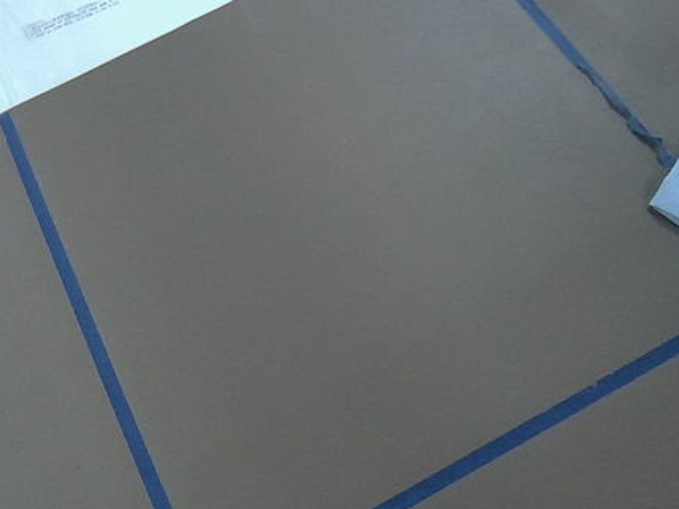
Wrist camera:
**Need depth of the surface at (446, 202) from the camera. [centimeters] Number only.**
52.0

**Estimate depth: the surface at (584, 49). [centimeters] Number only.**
56.4

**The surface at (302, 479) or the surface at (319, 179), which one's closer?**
surface at (302, 479)

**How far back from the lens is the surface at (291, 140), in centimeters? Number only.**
54.7

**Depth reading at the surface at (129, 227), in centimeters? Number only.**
52.5

